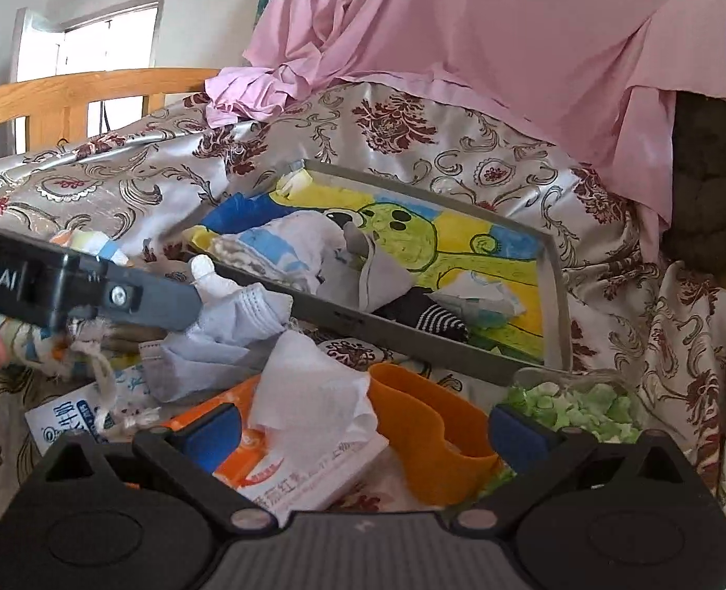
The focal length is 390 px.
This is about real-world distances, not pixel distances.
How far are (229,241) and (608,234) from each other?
1.699ft

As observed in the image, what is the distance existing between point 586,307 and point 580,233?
125mm

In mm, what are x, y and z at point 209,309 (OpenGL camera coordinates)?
(-80, -7, -190)

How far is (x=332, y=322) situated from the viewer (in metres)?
0.304

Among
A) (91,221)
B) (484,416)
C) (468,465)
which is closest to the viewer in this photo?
(468,465)

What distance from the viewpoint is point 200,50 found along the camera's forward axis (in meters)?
1.079

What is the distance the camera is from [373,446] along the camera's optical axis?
189mm

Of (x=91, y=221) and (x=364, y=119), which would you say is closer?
(x=91, y=221)

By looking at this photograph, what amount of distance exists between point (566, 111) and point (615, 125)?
0.521ft

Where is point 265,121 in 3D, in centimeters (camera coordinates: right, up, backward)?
(-18.3, 32.6, -66.0)

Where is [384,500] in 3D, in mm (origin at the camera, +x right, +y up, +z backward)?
(12, -111, -190)

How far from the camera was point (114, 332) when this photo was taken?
0.664ft

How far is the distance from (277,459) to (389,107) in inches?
24.40

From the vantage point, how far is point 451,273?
0.402 m

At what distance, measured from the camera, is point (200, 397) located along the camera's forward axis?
186 mm

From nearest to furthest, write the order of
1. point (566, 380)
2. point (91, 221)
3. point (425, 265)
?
point (566, 380)
point (91, 221)
point (425, 265)

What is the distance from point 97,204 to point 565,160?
0.654m

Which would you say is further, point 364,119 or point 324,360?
point 364,119

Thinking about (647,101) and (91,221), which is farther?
(647,101)

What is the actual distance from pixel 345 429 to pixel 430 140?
513 millimetres

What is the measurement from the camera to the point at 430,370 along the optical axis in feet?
0.986

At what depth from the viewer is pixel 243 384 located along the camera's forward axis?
0.637 ft

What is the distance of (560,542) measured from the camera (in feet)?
0.141
